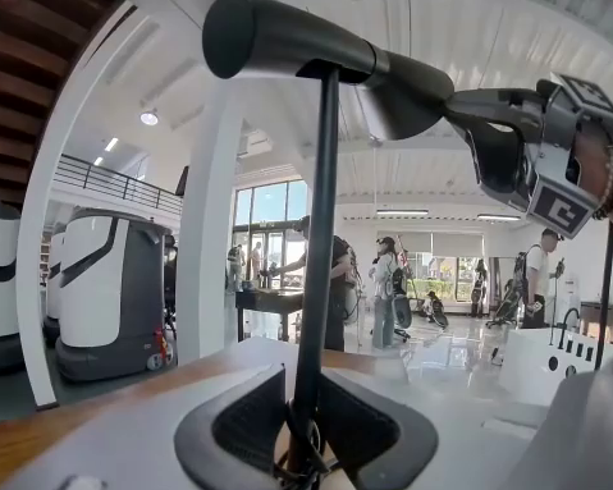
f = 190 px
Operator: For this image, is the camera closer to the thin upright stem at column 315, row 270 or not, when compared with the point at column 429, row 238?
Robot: Yes
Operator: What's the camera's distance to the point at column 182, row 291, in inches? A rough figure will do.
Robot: 40 inches
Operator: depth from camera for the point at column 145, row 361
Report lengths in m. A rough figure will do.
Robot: 0.91 meters
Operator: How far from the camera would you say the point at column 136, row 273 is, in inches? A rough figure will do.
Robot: 39 inches
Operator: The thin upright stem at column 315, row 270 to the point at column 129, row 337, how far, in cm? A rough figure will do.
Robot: 146 centimeters
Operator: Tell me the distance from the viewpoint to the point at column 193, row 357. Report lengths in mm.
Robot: 932 millimeters
